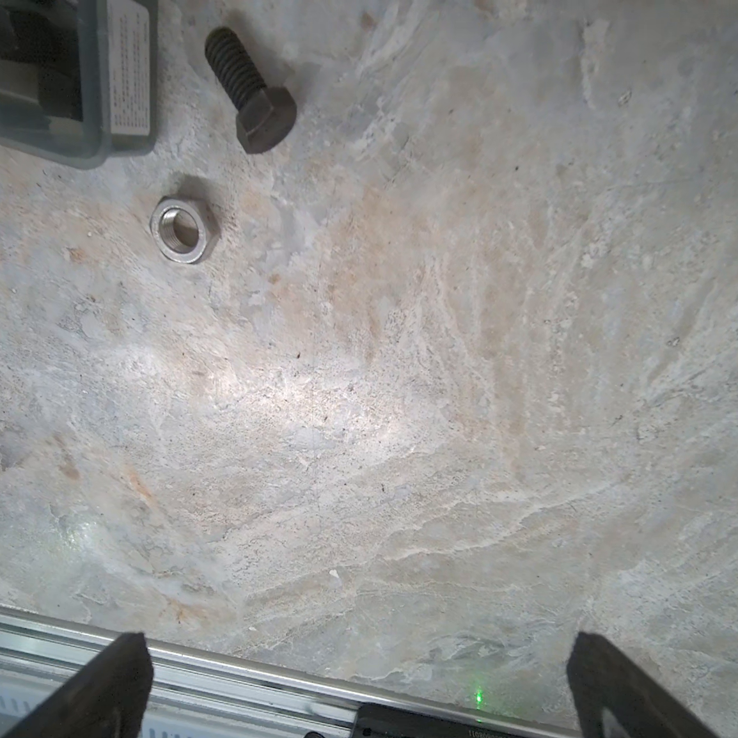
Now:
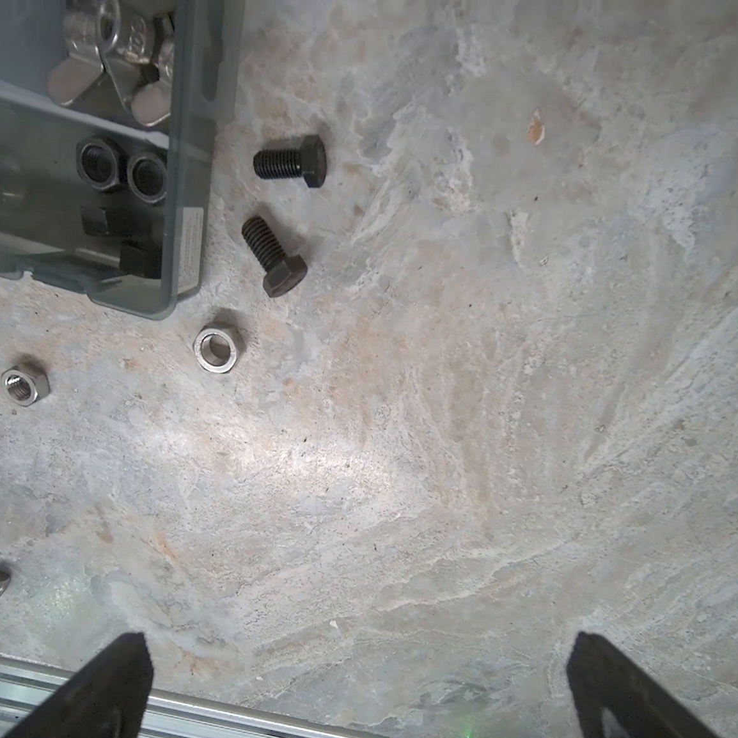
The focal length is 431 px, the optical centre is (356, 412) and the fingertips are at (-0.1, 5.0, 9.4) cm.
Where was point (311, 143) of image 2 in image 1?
out of view
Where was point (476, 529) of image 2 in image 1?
[504, 468]
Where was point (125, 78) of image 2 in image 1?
out of view
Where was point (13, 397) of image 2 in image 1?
out of view
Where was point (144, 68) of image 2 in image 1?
out of view
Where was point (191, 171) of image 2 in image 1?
out of view
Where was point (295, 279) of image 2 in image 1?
[280, 122]
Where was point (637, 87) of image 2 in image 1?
out of view
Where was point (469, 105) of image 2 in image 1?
out of view
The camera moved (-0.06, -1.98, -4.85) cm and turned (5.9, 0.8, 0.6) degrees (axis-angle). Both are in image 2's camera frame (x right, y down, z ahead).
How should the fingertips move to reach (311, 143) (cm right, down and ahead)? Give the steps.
In image 1: out of view, so can't triangulate
Depth: about 19.1 cm
Right of the camera: about -2.0 cm
Down from the camera: about -11.2 cm
From the fingertips = (right, down, depth) - fingertips = (-2.0, -11.2, 19.1) - (-0.1, 5.0, 9.4) = (-1.9, -16.2, 9.7) cm
Between the fingers? no
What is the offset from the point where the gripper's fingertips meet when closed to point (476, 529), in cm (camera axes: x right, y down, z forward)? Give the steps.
In image 1: (504, 468)
Lens distortion: small
With the camera's turn undone = (504, 468) rotated by (-5.9, -0.8, -0.6) degrees = (501, 512)
Parallax in x = 501 - 476 = 25 px
Pixels from centre = 501 - 356 = 145 px
Depth = (focal length * move right - pixels from centre * move ahead) / parallax = (431 * (-0.06) - 145 * (-4.85)) / 25 = (-25.86 - (-703.25)) / 25 = 677.39 / 25 = 27.1 cm
Right of the camera: about 7.6 cm
Down from the camera: about 6.9 cm
From the fingertips = (right, down, depth) - fingertips = (7.6, 6.9, 27.1) - (-0.1, 5.0, 9.4) = (7.7, 1.9, 17.7) cm
Between the fingers? no
